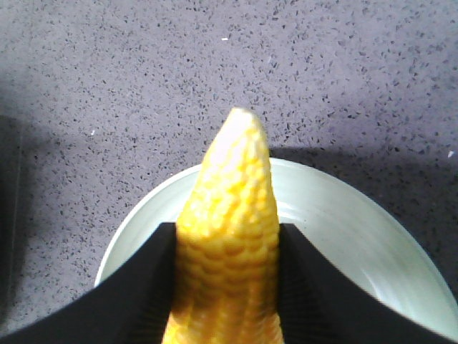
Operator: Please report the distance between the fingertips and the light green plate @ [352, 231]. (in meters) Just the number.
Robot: 0.075
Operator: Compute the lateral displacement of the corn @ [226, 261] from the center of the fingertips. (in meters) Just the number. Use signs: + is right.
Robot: -0.001
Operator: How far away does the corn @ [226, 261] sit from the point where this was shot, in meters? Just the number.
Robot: 0.101
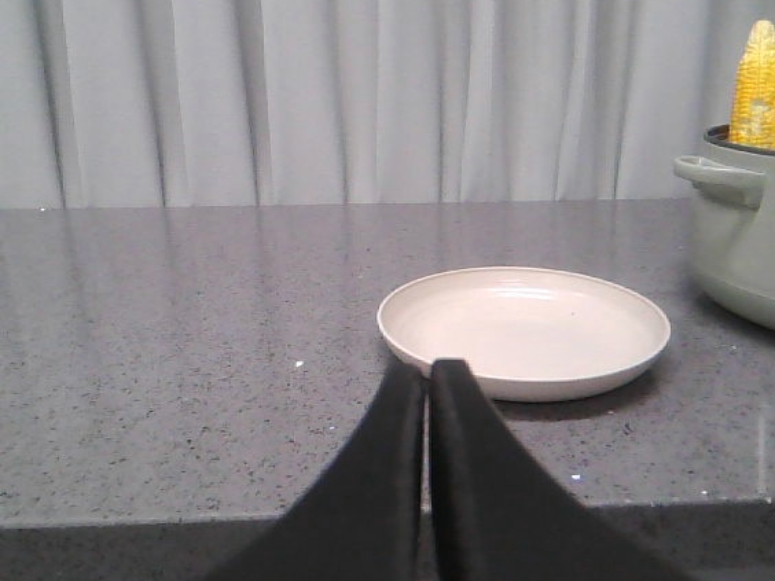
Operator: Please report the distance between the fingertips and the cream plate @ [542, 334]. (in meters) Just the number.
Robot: 0.377
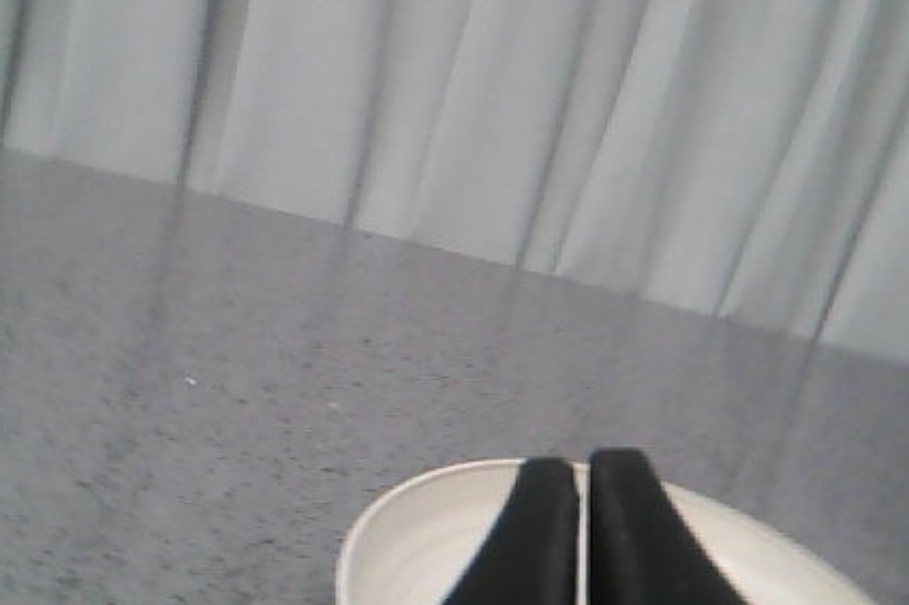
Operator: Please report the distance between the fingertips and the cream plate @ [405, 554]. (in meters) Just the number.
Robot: 0.246
